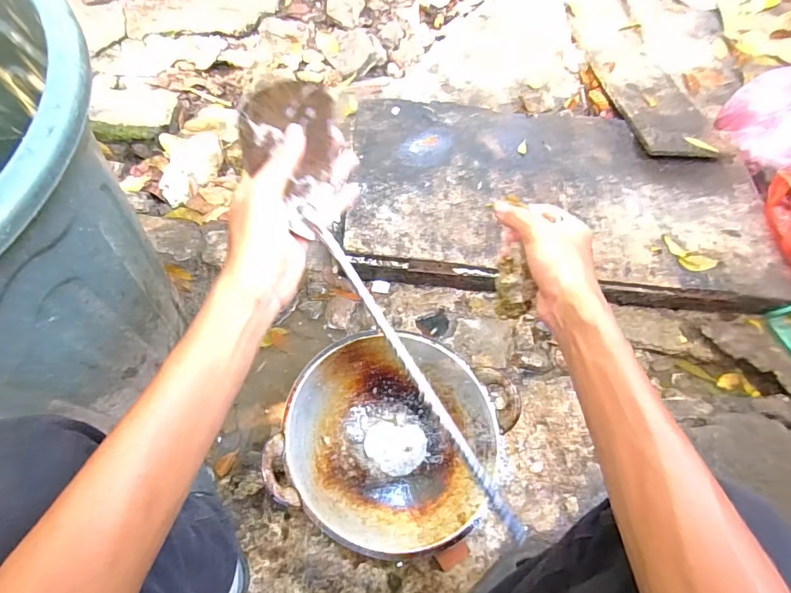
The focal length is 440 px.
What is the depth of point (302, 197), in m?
0.31
